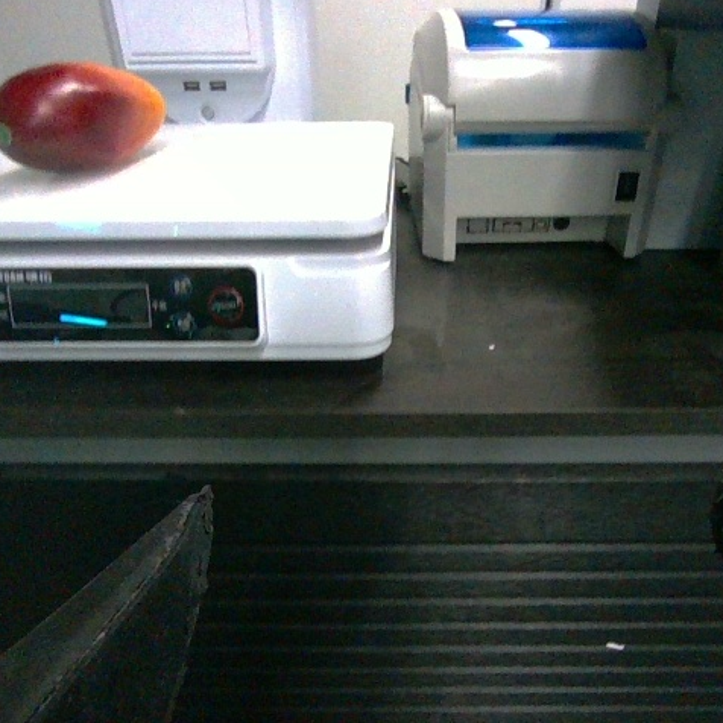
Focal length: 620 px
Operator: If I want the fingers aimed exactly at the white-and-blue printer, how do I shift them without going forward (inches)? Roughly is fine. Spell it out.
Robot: right three inches and up one inch
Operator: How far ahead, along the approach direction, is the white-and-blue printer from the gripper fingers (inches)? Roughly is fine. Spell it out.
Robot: fifteen inches
